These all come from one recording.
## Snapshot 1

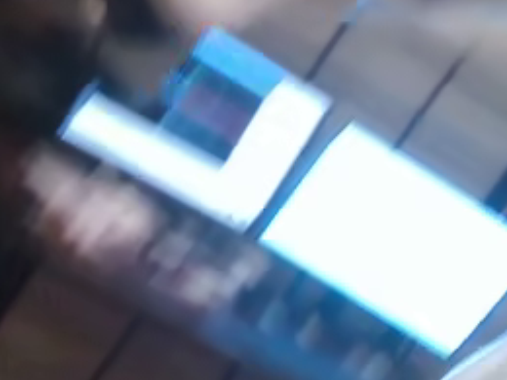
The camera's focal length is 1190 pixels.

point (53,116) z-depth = 2.2 m.
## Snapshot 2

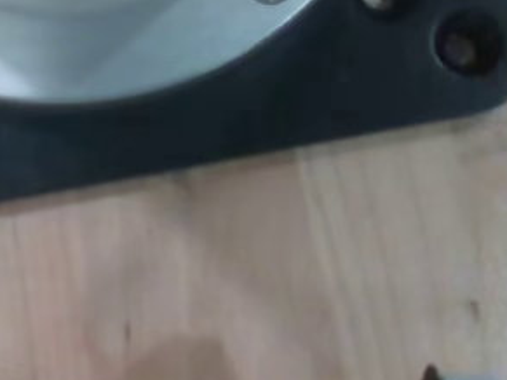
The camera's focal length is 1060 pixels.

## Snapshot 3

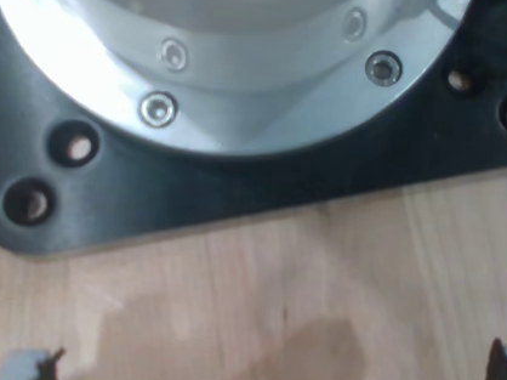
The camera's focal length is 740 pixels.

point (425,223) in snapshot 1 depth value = 2.4 m.
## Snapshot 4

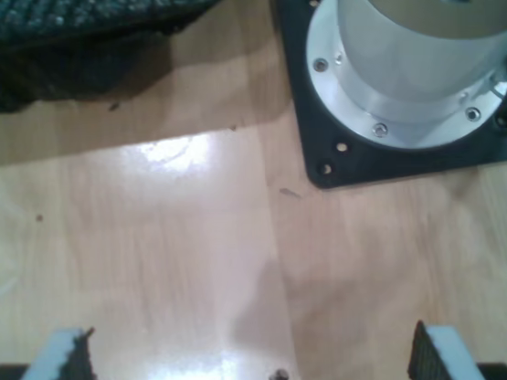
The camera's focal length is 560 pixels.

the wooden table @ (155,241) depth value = 0.3 m.
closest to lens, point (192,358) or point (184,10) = Point (184,10).
